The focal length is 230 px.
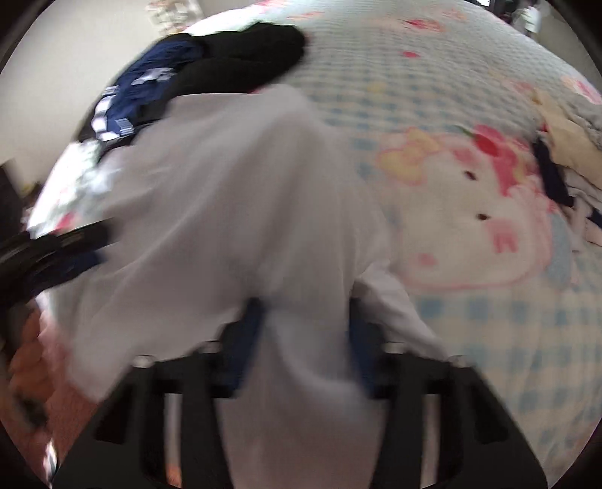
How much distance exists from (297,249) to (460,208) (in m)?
0.11

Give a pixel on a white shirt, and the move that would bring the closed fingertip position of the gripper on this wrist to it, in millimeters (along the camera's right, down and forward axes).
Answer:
[240,195], offset (-35, -66, 2)

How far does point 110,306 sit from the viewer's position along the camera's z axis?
5.32 inches

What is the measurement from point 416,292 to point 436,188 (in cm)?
7.4

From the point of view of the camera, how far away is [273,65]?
0.25 meters

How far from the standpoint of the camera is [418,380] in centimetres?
5.6

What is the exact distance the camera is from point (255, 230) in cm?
12.8

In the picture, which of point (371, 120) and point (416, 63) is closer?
point (371, 120)

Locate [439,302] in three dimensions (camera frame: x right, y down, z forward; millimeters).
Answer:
(71, 29, 99)

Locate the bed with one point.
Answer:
(470,94)

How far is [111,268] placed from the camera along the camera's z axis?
0.15m

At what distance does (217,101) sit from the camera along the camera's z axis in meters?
0.21

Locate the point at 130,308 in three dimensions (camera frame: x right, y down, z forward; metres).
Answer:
(-0.125, 0.046, 0.134)

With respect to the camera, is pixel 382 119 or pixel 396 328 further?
pixel 382 119

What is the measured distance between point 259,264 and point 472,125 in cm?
22.8

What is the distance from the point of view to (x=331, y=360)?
10.3 centimetres

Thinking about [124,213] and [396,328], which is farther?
[124,213]

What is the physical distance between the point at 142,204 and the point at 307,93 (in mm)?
196

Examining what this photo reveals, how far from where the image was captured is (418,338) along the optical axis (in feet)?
0.31
